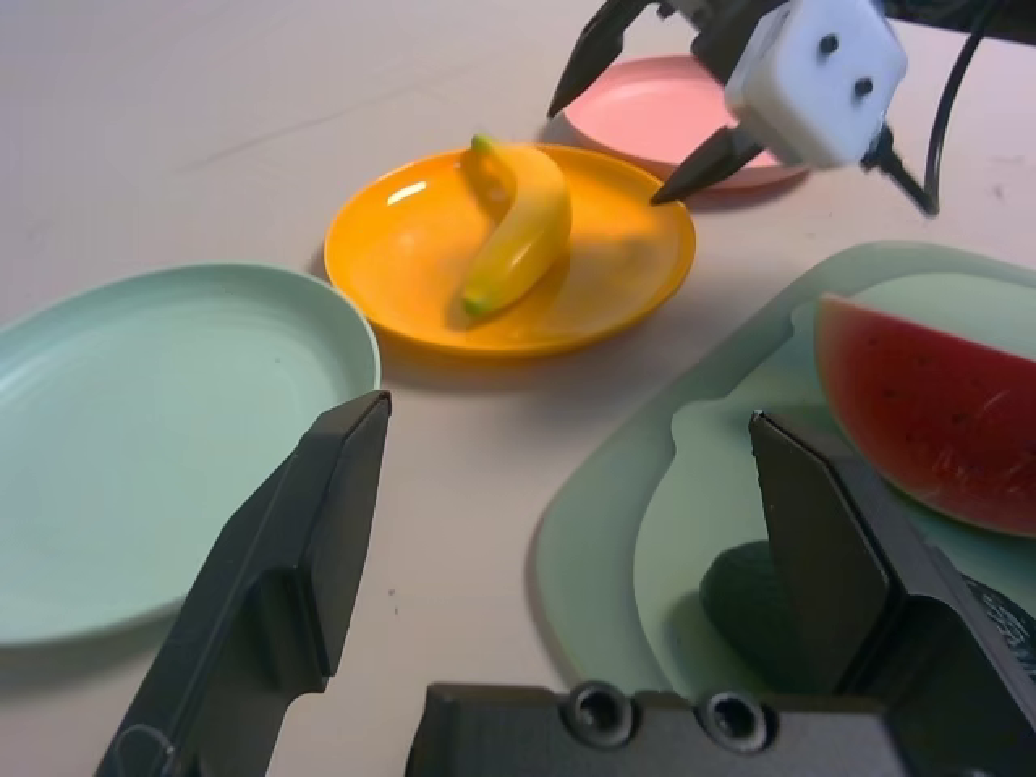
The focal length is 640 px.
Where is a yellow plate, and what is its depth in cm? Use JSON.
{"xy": [400, 246], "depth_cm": 38.3}
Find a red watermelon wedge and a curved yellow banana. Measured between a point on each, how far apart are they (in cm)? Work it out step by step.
Red watermelon wedge: pixel (936, 405), depth ≈ 22.0 cm
Curved yellow banana: pixel (526, 242), depth ≈ 33.9 cm
Difference in the image plane ≈ 16.3 cm
Depth difference = 33.9 - 22.0 = 11.9 cm
Total distance = √(difference in the image plane² + depth difference²) = √(16.3² + 11.9²) = 20.2 cm
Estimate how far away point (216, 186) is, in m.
0.451
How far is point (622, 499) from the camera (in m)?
0.264
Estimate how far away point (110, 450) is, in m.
0.300
